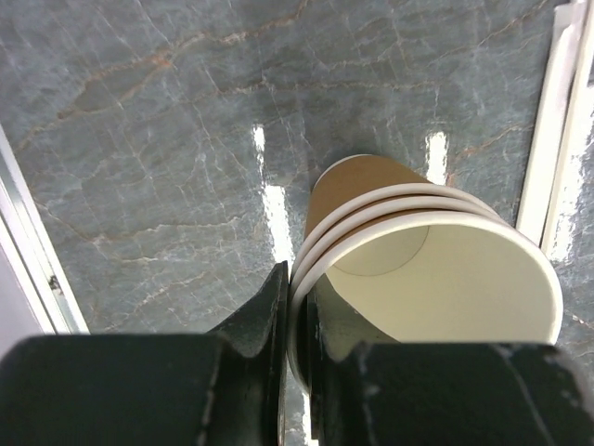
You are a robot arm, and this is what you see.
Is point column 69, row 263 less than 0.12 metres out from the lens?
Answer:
no
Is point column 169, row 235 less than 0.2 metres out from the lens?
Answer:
no
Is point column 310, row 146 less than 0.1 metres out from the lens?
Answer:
no
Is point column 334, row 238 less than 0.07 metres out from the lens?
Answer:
no
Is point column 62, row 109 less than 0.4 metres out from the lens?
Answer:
yes
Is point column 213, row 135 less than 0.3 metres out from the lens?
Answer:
yes
